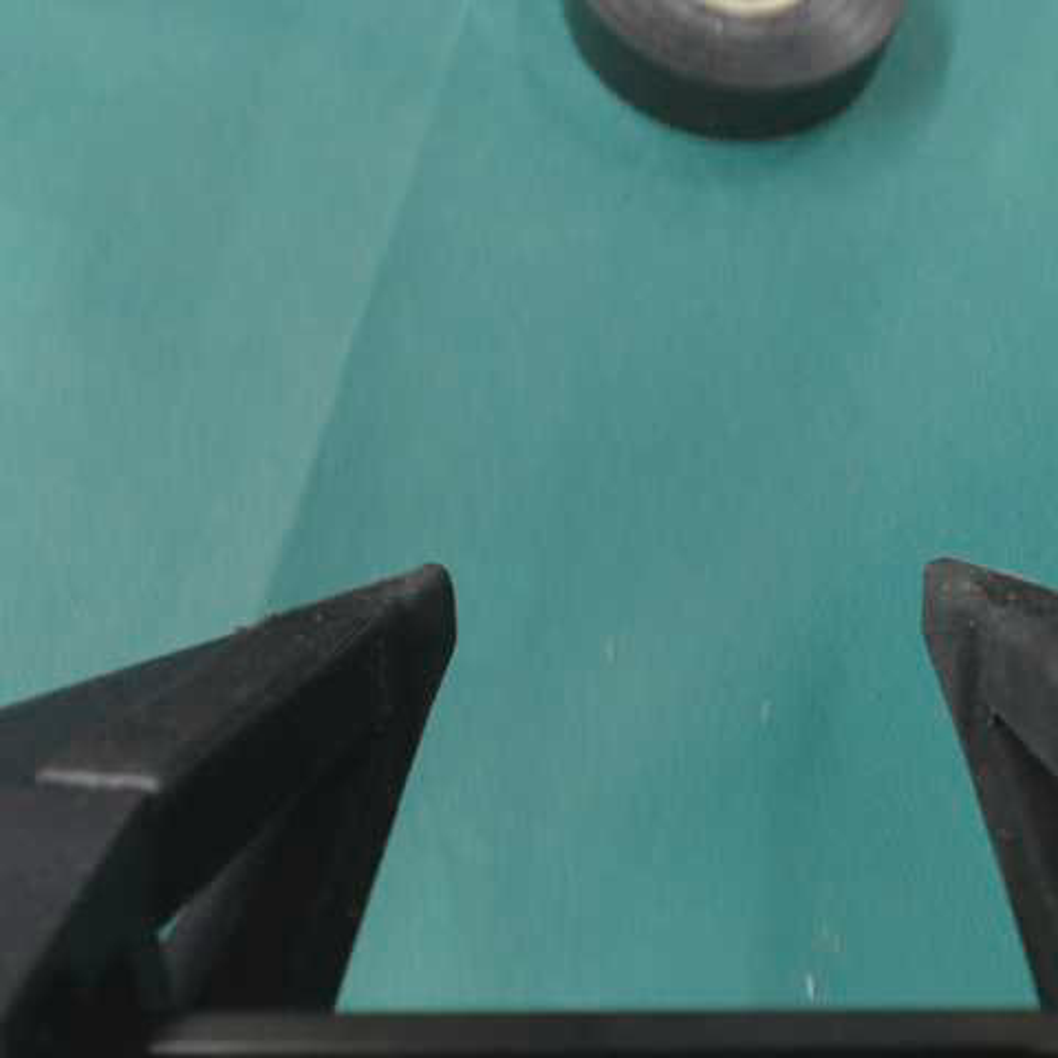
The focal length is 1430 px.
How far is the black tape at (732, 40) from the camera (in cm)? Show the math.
Actual size: about 5.6 cm
Edges: (594, 70), (873, 70)
Size in pixels = 873 - 594 = 279 px
Depth = focal length * actual size / size in pixels = 1430 * 5.6 / 279 = 28.7 cm
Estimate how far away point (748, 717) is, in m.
0.25
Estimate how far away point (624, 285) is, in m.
0.28
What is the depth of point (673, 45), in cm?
27.3
